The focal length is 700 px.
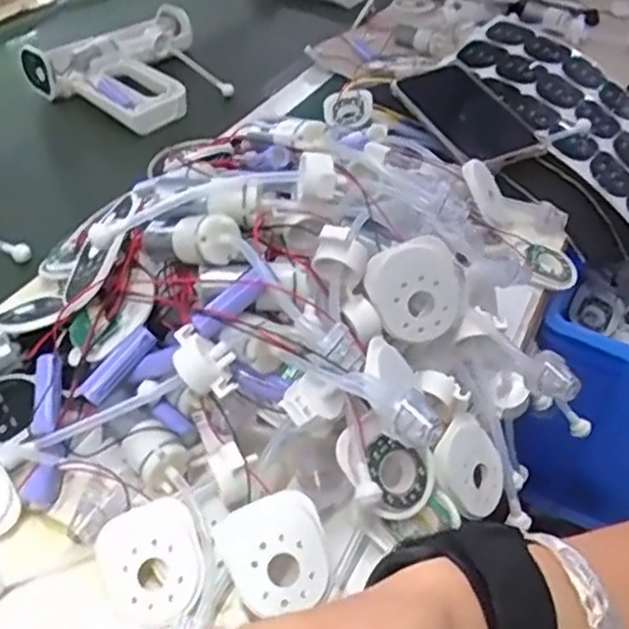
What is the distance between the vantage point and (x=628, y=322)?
69.6 centimetres

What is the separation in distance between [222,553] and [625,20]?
0.944 m

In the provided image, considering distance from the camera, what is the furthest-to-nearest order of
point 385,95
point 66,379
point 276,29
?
point 276,29, point 385,95, point 66,379

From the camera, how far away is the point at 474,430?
1.328 feet

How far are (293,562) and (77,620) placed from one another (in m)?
0.105

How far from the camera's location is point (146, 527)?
1.165 feet

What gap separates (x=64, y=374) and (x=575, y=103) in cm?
55.0

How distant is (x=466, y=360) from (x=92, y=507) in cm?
22.6

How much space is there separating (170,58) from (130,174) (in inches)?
7.84

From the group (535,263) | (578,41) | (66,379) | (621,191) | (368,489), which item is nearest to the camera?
(368,489)

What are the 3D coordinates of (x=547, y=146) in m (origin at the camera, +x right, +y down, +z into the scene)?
(0.208, -0.150, 0.626)

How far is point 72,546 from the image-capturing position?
14.12 inches

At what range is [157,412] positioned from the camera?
400mm

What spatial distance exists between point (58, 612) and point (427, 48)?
775mm

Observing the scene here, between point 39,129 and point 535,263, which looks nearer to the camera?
point 535,263

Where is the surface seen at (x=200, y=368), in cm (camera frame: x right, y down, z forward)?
(-5.7, 2.7, 35.4)

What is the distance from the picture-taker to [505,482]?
1.389 feet

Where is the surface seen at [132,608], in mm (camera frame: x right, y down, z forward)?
(-86, 140, 334)

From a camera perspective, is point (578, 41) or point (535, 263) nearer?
point (535, 263)

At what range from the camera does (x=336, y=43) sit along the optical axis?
34.42 inches

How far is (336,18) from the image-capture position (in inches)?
42.13

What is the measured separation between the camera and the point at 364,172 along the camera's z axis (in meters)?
0.413
